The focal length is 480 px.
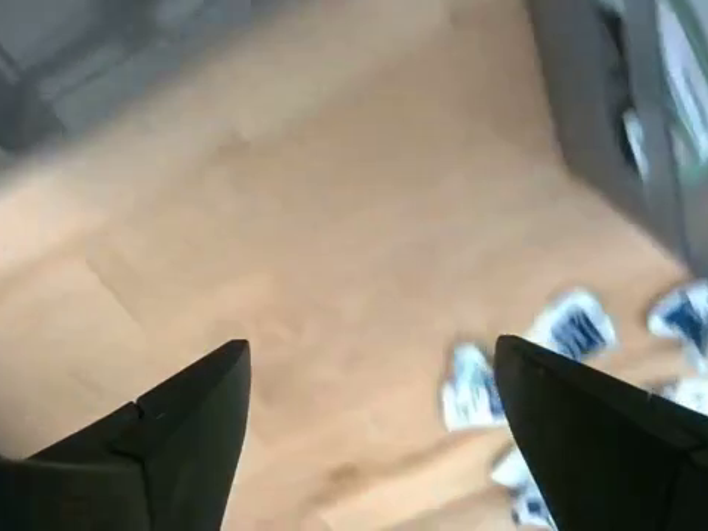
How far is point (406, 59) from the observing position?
18.1cm

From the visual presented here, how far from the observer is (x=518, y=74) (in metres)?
0.19

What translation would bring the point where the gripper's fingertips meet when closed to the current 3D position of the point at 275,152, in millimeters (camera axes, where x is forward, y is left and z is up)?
(82, 35, 66)

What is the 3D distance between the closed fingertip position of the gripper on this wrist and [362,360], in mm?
132

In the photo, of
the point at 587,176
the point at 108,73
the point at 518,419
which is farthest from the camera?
the point at 587,176

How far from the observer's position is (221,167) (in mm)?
192

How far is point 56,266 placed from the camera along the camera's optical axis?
0.677 feet

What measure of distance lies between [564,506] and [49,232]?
0.21m

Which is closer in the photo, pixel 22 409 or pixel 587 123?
pixel 587 123

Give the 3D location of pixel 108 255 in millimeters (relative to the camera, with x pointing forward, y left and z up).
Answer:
(206, 110, 4)

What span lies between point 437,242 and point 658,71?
10.2cm

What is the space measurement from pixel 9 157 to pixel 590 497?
0.22 metres

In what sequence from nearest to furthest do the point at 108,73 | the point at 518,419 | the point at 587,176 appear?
the point at 518,419 < the point at 108,73 < the point at 587,176

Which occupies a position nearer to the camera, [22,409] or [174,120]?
[174,120]

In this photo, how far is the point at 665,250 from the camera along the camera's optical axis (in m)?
0.23

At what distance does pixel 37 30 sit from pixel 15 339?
142 mm

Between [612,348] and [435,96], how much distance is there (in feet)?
0.52

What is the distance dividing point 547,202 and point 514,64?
0.06m

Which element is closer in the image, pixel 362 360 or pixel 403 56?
pixel 403 56

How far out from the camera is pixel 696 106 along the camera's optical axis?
0.18 m

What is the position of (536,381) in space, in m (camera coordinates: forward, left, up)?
(0.089, -0.033, -0.021)

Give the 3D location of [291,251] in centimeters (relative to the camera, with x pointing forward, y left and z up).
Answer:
(21.1, 2.8, 0.6)

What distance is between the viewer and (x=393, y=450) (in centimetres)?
26.7

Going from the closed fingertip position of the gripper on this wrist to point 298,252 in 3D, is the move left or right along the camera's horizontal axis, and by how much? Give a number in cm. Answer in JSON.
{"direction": "left", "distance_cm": 2.8}

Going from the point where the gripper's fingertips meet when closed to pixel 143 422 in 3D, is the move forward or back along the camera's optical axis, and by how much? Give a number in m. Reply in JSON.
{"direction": "back", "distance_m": 0.045}

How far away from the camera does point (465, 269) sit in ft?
0.73

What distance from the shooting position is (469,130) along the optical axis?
0.20m
